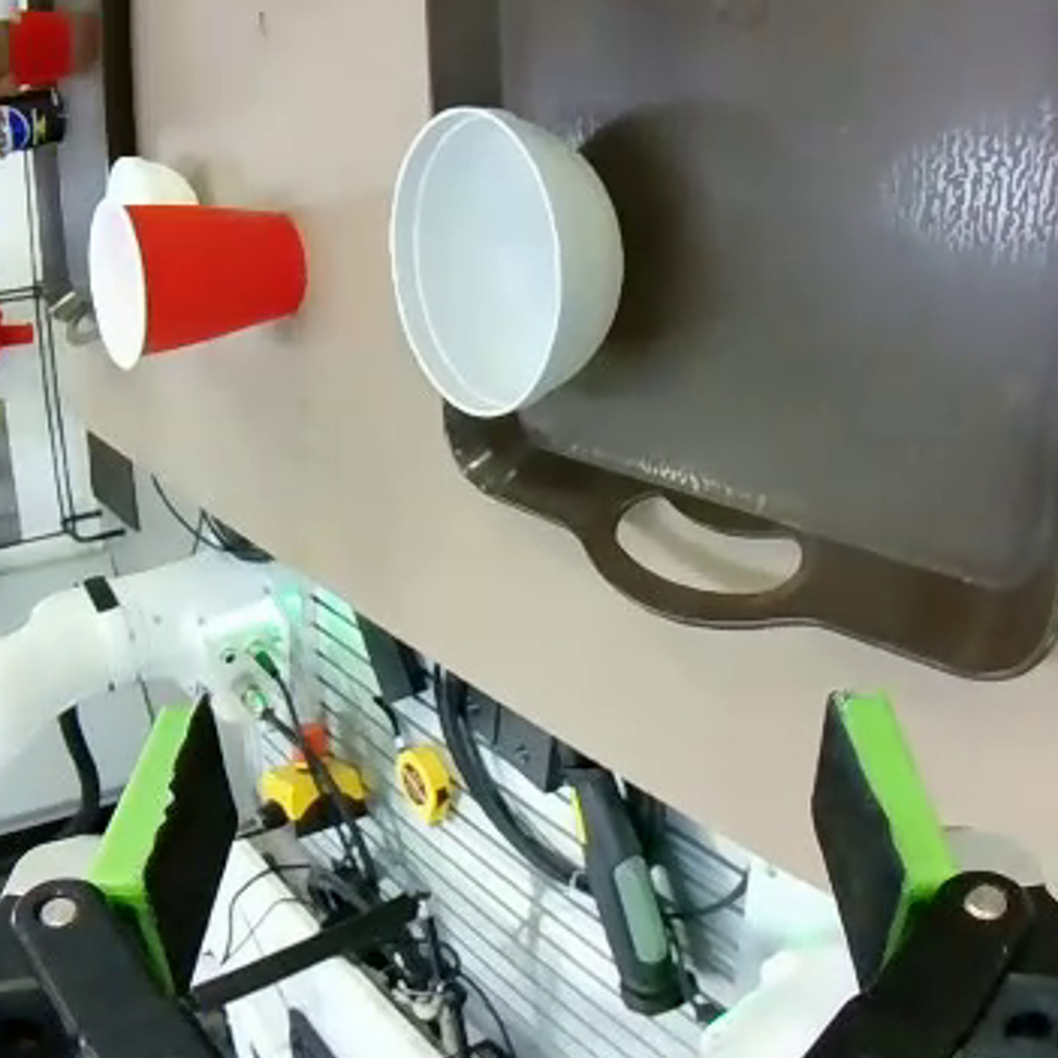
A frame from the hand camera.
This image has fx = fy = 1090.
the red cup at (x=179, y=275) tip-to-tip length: 13cm
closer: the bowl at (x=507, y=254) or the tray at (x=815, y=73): The tray
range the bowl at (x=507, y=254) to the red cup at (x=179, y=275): 22cm
